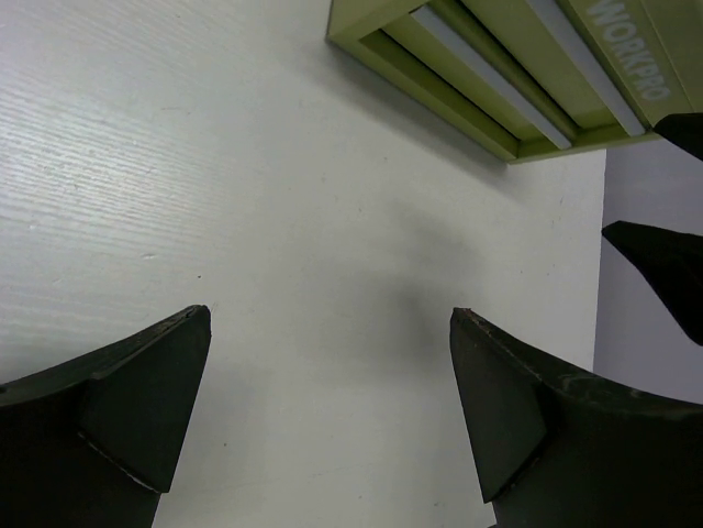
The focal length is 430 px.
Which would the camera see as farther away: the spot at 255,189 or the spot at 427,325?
As for the spot at 255,189 and the spot at 427,325, the farther away is the spot at 427,325.

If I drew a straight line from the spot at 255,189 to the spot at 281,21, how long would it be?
The actual distance between the spot at 255,189 and the spot at 281,21 is close to 11.7 cm.

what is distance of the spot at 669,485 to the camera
The camera is separated from the spot at 669,485 by 5.3 cm.

